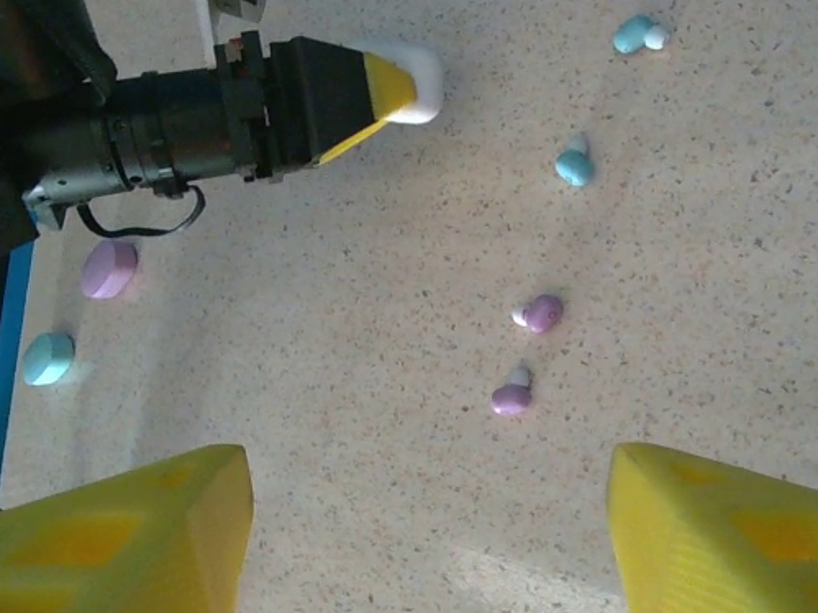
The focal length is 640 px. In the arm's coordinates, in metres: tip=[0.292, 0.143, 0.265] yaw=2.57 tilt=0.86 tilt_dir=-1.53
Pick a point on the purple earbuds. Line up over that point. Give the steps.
Purple earbuds: at (541, 312)
Where the gripper would land: (727, 401)
Offset right in the picture ≈ -0.086 m
Offset up in the picture ≈ 0.047 m
Picture right, in the arm's axes = (cos(yaw), sin(yaw)) = (cos(2.57), sin(2.57)) = (-0.841, 0.541)
Picture up, in the arm's axes = (-sin(yaw), cos(yaw)) = (-0.541, -0.841)
Move = offset right × picture right + offset up × picture up = -0.086 × (-0.841, 0.541) + 0.047 × (-0.541, -0.841) = (0.047, -0.086) m
Goal = tip + move = (0.292, 0.143) + (0.047, -0.086) = (0.339, 0.057) m
Distance to move = √(0.047² + (-0.086)²) = 0.098 m
Lined up before the move (within 0.02 m)? 0.098 ≥ 0.02, so no
